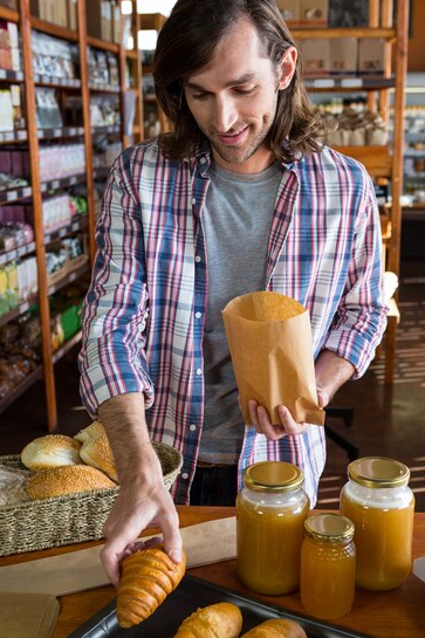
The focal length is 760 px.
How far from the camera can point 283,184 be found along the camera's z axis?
1685 mm

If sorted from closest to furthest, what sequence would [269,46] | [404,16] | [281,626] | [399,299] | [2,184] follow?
[281,626] → [269,46] → [2,184] → [404,16] → [399,299]

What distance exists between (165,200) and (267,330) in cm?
57

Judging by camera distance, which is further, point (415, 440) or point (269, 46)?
point (415, 440)

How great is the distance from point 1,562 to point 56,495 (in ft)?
0.50

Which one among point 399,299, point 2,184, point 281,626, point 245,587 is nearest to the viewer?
point 281,626

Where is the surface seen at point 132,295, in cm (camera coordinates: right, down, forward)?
(-17, -5, 164)

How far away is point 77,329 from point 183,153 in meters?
3.91

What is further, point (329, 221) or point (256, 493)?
point (329, 221)

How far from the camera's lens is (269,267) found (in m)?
1.66

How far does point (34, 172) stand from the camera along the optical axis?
4250 millimetres

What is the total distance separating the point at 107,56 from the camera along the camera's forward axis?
6.18 m

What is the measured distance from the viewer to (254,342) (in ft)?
4.11

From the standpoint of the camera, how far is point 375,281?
1.76 metres

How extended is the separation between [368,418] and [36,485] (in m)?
3.55

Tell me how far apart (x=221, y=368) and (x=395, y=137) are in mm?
3605

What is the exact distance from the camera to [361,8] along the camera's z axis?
808cm

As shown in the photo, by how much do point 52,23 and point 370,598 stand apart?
4234mm

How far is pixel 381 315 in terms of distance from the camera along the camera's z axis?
174 cm

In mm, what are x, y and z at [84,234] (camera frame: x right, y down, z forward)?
(-971, -642, 5799)

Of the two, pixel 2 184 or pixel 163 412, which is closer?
pixel 163 412

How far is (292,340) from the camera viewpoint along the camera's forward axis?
125 centimetres

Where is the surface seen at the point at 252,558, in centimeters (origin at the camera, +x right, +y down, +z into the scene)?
(6, 38, 121)
